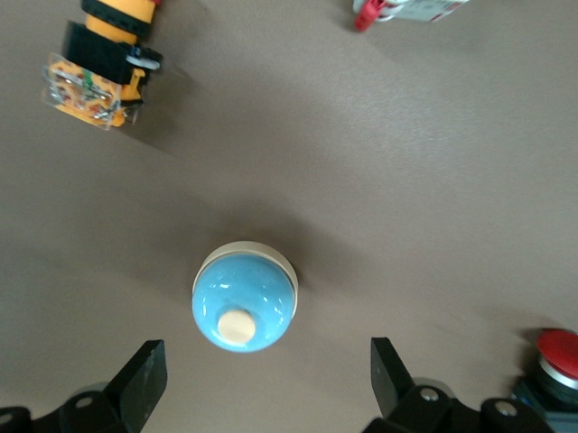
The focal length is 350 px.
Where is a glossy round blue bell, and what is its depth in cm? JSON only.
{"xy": [246, 281], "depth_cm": 18.3}
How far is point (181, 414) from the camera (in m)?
0.250
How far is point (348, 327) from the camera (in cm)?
22.6
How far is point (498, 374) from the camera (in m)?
0.233
